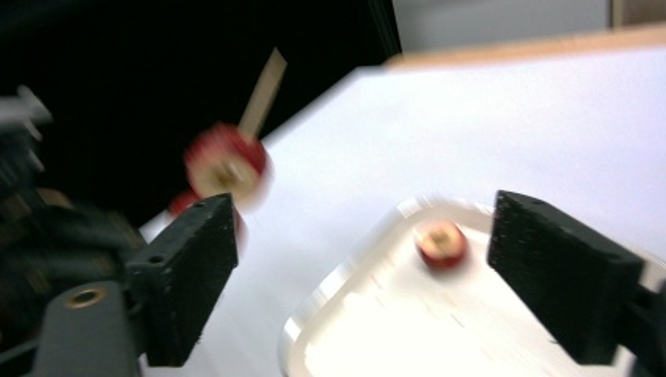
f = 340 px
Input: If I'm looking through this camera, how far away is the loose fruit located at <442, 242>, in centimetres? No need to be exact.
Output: ~20 cm
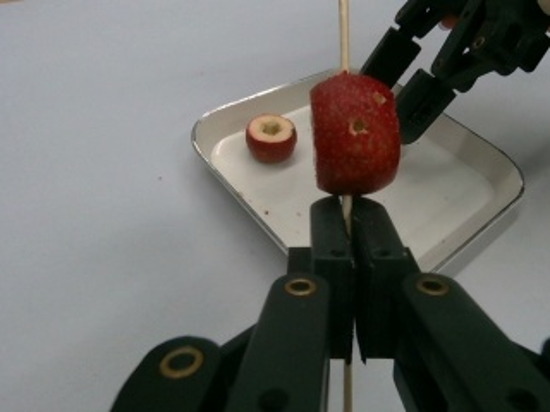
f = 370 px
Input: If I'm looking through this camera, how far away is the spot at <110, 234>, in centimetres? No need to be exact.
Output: ~19 cm
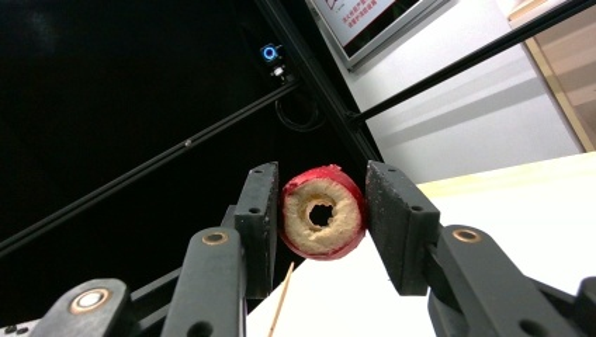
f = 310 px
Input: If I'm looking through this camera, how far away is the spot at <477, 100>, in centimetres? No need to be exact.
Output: ~140 cm
